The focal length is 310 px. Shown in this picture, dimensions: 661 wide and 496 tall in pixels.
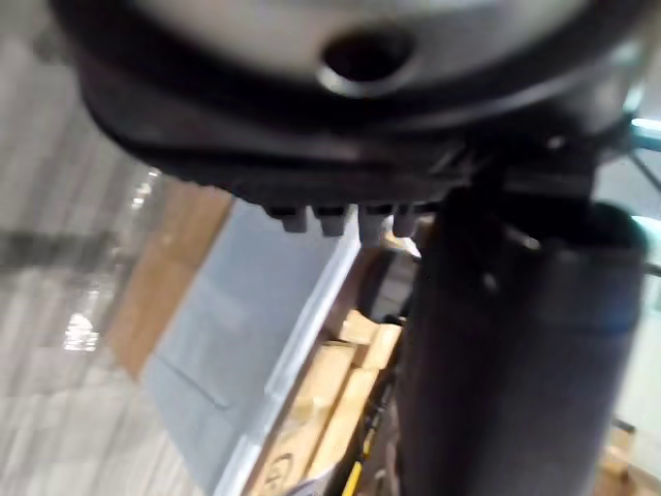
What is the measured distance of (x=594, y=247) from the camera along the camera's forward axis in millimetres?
45

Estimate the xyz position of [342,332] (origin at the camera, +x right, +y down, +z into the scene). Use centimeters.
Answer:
(-0.3, 11.2, 51.0)

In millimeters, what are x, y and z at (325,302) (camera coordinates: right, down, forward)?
(-27, 56, 450)

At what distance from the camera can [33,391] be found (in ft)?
2.394

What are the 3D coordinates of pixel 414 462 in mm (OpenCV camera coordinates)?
(14, 40, 62)

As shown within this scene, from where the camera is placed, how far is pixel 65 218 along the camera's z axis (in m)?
0.650

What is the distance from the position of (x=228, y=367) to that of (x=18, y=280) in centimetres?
49.9

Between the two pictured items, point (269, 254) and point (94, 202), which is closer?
point (269, 254)

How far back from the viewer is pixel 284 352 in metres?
0.469

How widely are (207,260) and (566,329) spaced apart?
65.4cm

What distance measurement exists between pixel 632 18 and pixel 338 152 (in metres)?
0.042

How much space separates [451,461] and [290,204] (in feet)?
0.208

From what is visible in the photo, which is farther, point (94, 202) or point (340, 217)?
point (94, 202)

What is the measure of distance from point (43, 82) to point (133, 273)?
1.335 feet

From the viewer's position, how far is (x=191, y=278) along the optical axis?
0.636m

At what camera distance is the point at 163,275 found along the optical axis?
2.256 feet

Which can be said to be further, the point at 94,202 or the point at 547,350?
the point at 94,202

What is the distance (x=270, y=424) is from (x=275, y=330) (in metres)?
0.138

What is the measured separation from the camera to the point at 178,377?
0.595 m

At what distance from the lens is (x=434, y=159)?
53 mm

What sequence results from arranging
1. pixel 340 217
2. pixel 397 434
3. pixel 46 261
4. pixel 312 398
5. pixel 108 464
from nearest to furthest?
pixel 397 434 < pixel 340 217 < pixel 312 398 < pixel 46 261 < pixel 108 464

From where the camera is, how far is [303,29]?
0.132 feet

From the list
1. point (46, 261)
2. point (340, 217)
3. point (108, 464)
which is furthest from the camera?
point (108, 464)
